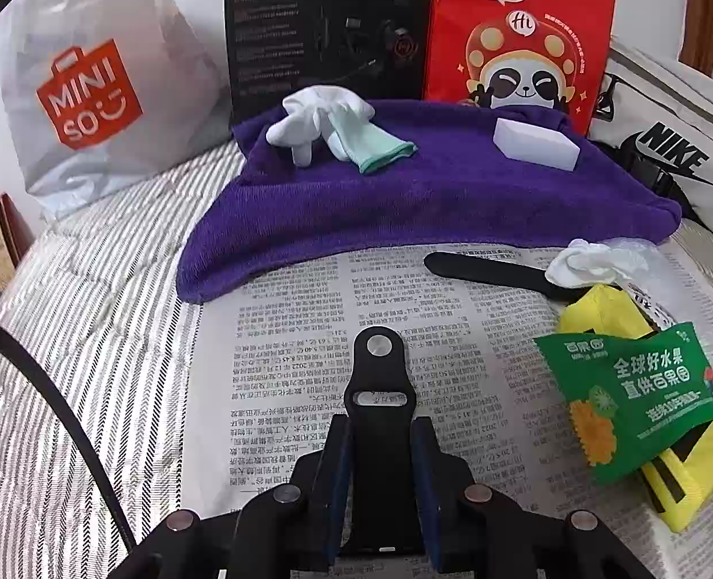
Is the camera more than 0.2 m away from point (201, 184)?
yes
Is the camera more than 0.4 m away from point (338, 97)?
no
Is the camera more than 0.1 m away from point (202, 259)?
yes
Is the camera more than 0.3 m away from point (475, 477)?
no
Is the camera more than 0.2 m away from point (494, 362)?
no
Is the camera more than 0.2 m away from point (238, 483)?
no
